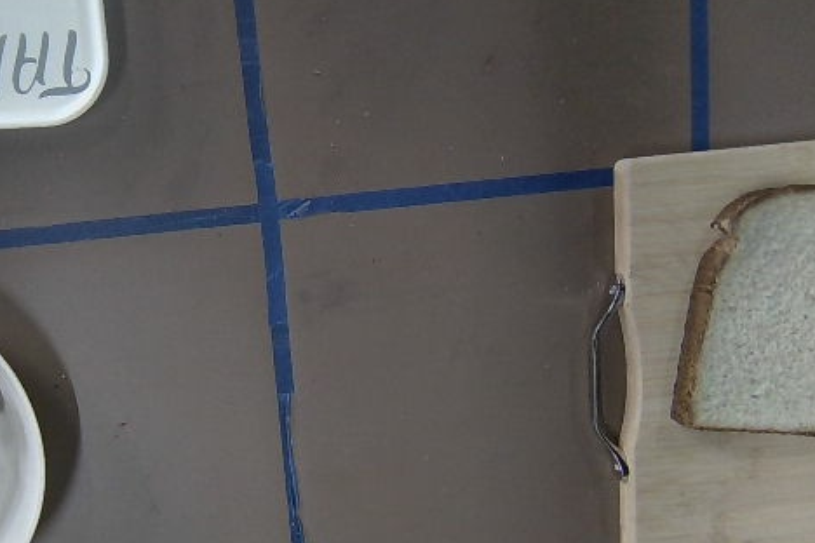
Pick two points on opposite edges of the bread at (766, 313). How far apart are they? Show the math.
Physical size ≈ 13.1 cm
Edge pixels: (766, 190), (766, 430)
Size in the image = 430 − 190 = 240 px
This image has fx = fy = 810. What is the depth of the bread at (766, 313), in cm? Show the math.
Depth = focal length × physical size / size in the image = 810 × 13.1 / 240 = 44.2 cm
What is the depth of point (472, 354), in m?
0.458
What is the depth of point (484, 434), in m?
0.467
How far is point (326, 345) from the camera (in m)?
0.453
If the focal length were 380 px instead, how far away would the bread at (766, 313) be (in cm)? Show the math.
Depth = focal length × physical size / size in the image = 380 × 13.1 / 240 = 20.7 cm
